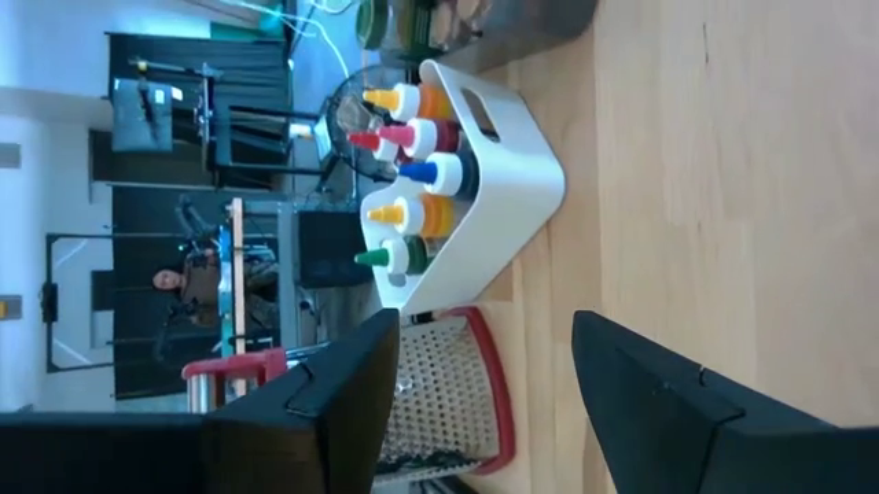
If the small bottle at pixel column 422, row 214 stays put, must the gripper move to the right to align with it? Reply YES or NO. NO
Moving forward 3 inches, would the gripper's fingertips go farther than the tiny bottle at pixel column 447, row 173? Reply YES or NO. NO
